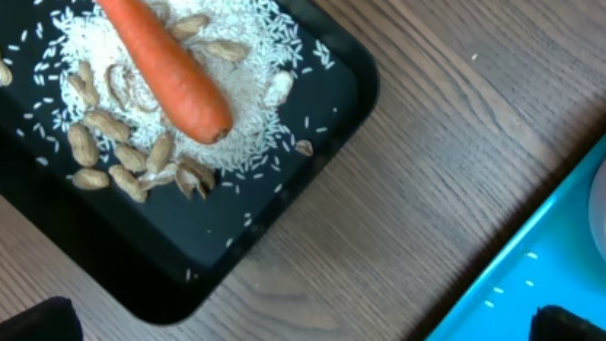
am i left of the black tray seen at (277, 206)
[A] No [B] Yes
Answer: A
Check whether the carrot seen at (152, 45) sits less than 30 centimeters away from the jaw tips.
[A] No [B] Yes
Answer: B
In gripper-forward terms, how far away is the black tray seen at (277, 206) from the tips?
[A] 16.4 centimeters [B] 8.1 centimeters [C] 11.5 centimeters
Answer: A
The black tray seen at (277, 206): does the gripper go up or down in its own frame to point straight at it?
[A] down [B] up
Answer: A
